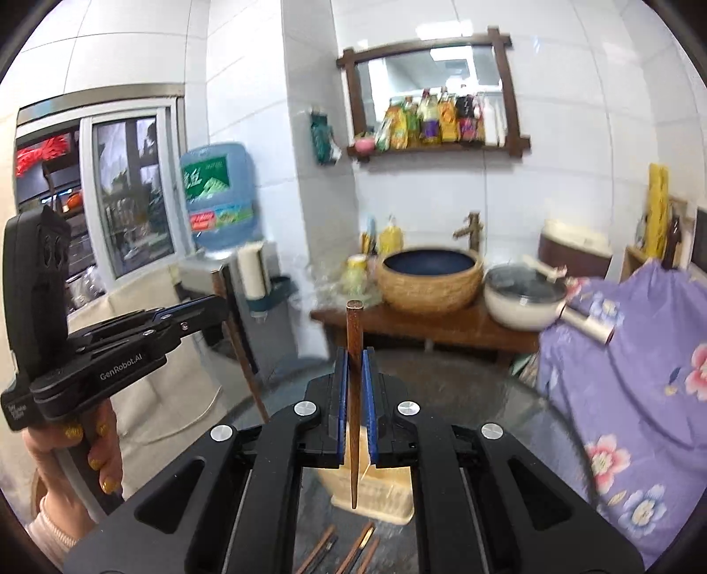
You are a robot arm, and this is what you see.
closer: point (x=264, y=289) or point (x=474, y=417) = Point (x=474, y=417).
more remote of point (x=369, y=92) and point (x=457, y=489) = Point (x=369, y=92).
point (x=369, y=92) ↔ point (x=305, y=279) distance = 88.8 cm.
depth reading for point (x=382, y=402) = 8.2 cm.
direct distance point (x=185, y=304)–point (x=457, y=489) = 17.8 cm.
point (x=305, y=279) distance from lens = 102.6 cm.
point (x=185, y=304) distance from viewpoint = 15.6 cm.
